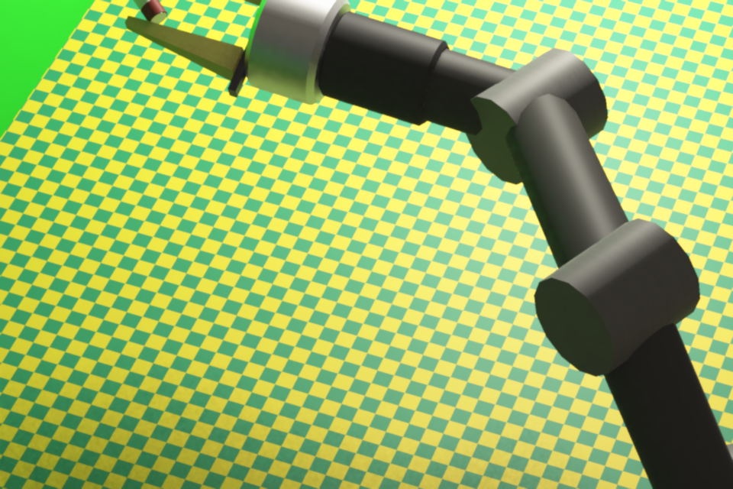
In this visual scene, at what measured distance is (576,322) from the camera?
1.509 metres

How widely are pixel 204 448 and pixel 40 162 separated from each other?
30.6cm

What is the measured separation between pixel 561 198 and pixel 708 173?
40.1 cm

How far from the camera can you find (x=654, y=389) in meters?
1.521

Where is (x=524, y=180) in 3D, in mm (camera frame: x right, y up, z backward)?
(99, 40, -1664)

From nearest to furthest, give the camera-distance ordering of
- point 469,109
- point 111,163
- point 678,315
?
point 678,315, point 469,109, point 111,163

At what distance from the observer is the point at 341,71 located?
1.745 m

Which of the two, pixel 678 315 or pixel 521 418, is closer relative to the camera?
pixel 678 315

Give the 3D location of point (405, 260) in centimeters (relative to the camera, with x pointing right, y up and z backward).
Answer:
(2.8, -1.2, -191.2)

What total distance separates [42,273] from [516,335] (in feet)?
1.129

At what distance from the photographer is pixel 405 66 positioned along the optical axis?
173.5 cm

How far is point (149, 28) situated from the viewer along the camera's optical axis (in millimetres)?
1786

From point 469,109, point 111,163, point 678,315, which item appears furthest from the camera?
point 111,163

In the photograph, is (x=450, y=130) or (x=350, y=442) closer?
(x=350, y=442)

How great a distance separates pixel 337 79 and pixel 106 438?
0.958 feet

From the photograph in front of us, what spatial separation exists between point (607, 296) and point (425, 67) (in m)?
0.298

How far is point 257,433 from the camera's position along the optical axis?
1801 mm

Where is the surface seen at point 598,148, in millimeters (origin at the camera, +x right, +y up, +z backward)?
(175, 72, -1992)

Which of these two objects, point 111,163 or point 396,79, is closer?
point 396,79

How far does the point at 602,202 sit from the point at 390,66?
21.8cm

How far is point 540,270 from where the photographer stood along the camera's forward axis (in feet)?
6.253

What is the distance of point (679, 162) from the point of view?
1982 mm

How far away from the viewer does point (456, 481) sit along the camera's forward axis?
1.773 m
